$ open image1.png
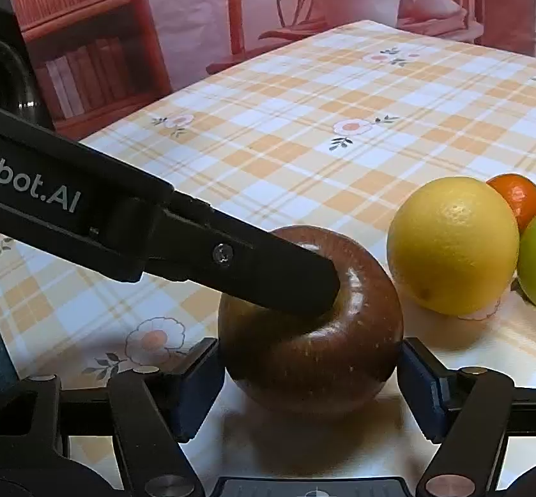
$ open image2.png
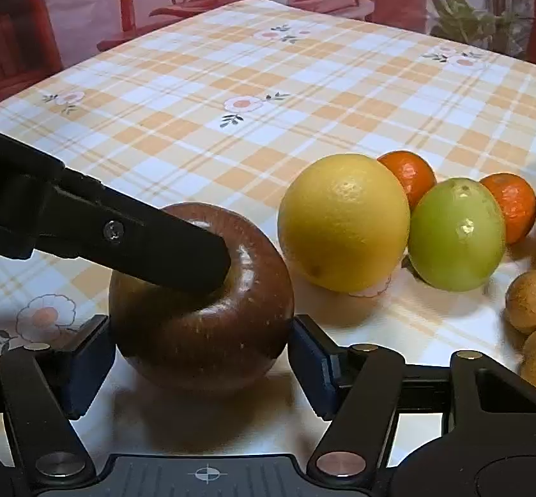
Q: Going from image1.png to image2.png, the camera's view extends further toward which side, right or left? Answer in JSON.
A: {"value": "right"}
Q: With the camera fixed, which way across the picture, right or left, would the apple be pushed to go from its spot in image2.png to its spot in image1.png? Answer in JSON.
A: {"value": "right"}
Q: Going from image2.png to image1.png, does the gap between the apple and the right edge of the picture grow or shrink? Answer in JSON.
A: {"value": "shrink"}
